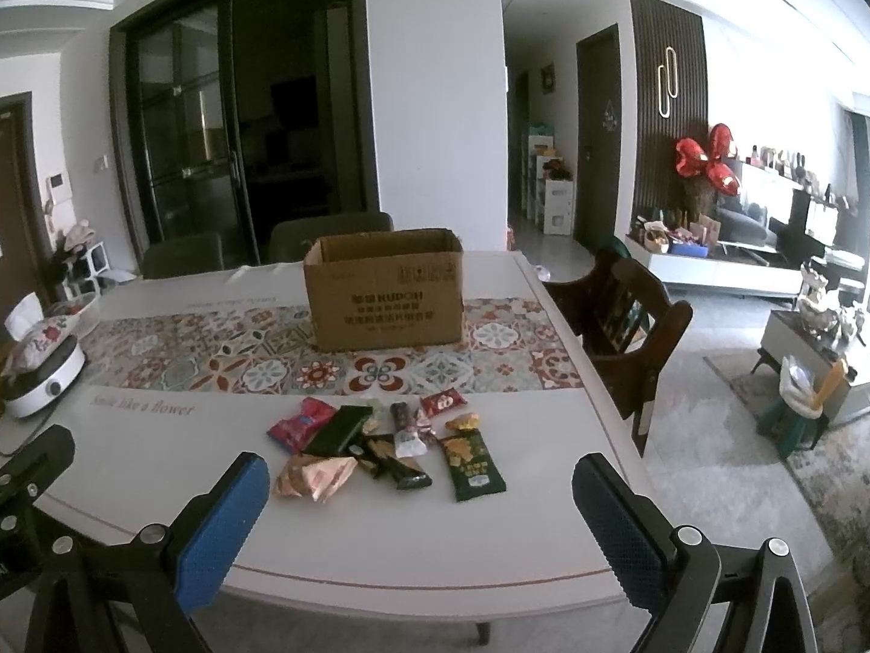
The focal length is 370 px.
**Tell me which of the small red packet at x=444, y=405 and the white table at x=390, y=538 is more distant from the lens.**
The small red packet is further.

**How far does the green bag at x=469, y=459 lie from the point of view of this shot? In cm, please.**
Roughly 37.2 cm.

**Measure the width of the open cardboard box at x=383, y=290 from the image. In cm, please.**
Just about 22.3 cm.

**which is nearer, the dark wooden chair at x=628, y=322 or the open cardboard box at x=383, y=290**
The open cardboard box, it seems.

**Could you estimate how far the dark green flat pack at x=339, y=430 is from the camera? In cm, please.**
It's roughly 40.3 cm from the lens.

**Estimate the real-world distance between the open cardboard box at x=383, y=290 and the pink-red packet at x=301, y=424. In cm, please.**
~21.9 cm

